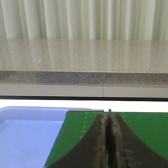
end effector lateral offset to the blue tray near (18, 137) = 7 in left.
